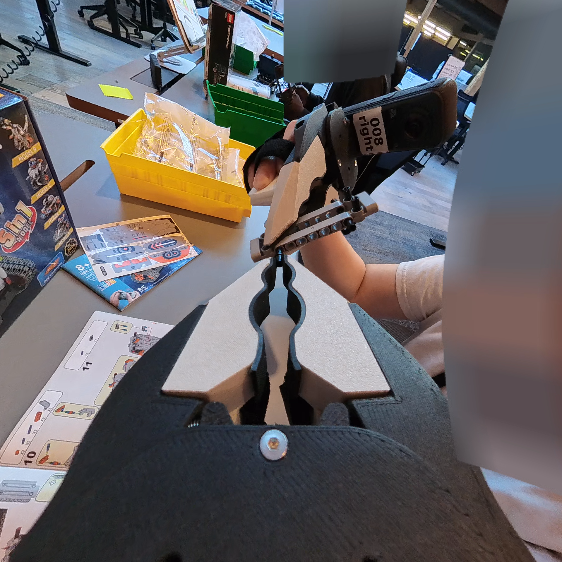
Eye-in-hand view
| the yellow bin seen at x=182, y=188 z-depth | 19.6 inches |
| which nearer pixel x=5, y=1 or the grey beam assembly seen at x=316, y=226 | the grey beam assembly seen at x=316, y=226 |
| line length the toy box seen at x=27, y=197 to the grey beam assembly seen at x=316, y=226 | 13.8 inches |
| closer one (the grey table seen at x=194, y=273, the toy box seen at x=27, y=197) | the toy box |
